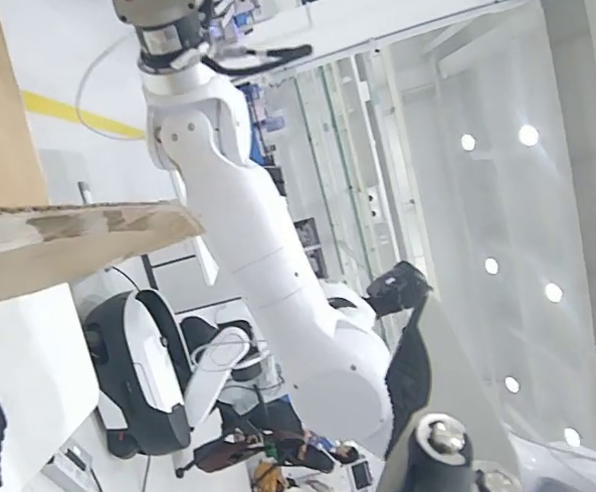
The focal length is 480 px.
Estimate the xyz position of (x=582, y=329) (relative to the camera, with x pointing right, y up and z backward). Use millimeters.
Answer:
(4658, -1417, -9009)

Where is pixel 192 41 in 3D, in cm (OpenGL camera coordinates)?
(-8.7, 17.1, -40.0)

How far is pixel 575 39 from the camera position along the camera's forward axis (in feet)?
25.584

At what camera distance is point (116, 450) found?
187.6 cm

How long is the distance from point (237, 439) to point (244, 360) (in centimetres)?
91.8

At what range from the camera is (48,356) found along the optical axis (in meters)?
0.582

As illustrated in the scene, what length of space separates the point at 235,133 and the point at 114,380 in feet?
5.296

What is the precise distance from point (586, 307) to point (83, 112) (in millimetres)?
8882

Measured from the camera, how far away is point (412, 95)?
29.000ft

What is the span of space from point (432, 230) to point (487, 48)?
298.7cm

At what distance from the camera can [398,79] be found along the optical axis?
8.852 meters

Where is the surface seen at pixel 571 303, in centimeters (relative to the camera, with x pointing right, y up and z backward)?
(451.1, -99.2, -910.8)

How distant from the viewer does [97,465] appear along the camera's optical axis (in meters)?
1.765

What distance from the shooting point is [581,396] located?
8.620 meters

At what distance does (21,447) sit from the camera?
0.469 m

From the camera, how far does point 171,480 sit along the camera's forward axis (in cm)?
255.8
